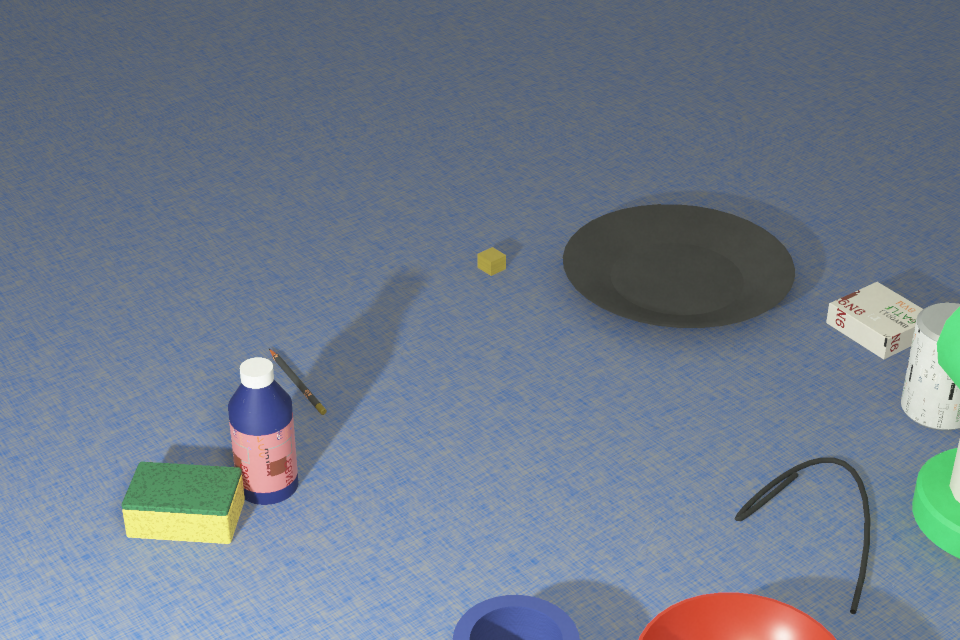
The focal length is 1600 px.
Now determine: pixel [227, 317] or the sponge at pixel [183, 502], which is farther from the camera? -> pixel [227, 317]
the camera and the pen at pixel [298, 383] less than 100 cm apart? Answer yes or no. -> no
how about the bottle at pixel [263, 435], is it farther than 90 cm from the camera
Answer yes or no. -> yes
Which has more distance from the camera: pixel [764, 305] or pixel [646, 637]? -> pixel [764, 305]
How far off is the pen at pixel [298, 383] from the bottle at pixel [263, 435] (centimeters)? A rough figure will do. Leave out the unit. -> 20
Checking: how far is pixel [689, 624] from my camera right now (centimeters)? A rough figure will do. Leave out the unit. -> 133
